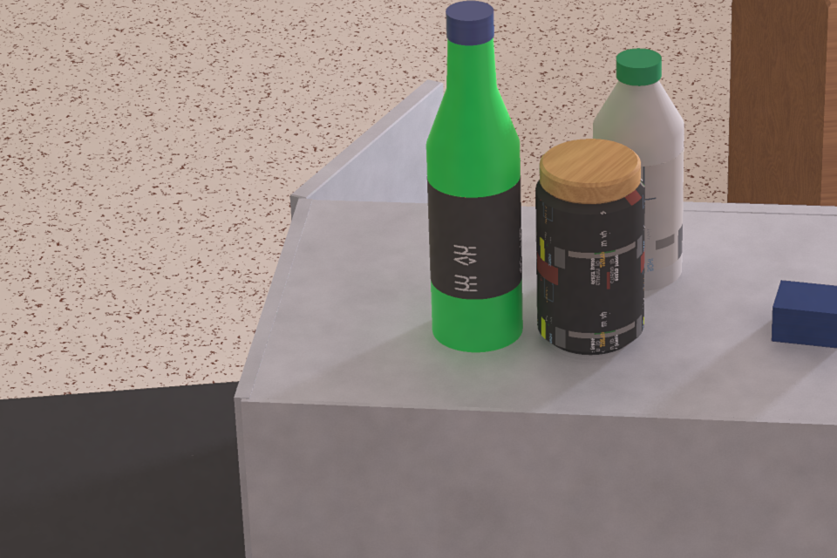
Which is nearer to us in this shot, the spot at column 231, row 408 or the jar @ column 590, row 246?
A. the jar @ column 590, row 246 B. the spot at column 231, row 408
A

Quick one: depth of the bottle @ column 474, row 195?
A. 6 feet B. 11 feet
A

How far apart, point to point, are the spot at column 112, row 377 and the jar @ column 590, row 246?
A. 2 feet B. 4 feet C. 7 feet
C

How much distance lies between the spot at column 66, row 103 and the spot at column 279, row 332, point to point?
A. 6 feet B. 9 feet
B

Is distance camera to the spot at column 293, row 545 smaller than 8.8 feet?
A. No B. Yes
B

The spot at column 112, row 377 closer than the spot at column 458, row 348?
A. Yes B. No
B

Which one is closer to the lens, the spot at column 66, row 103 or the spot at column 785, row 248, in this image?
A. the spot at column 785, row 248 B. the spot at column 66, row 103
A

